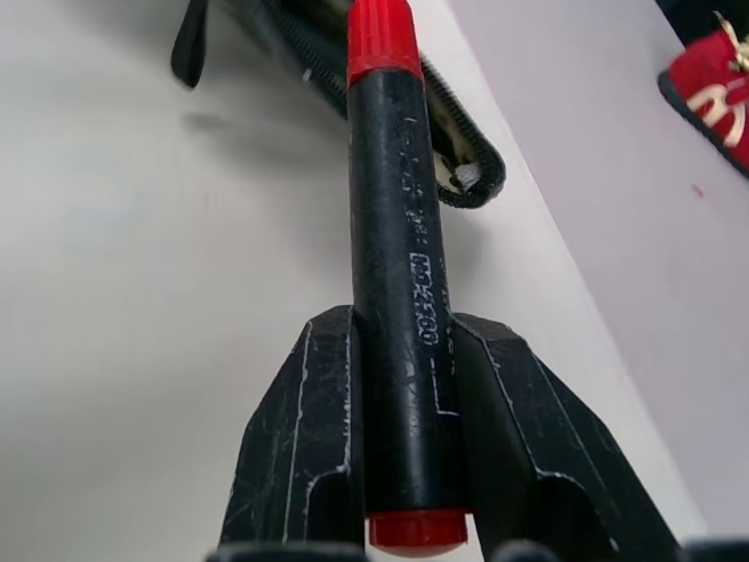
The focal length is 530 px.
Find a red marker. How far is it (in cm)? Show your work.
Location: (393, 243)
Opposite edges: (352, 276), (444, 267)
Size in pixels = sqrt((444 - 352)**2 + (276 - 267)**2) = 92 px
Actual size ~ 1.7 cm
Distance from the camera = focal length * actual size / size in pixels = 530 * 1.7 / 92 = 9.8 cm
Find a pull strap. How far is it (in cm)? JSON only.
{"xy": [188, 41], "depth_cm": 21.1}
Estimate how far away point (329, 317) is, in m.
0.09
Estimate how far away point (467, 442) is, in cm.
8.0
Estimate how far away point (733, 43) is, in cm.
48.6
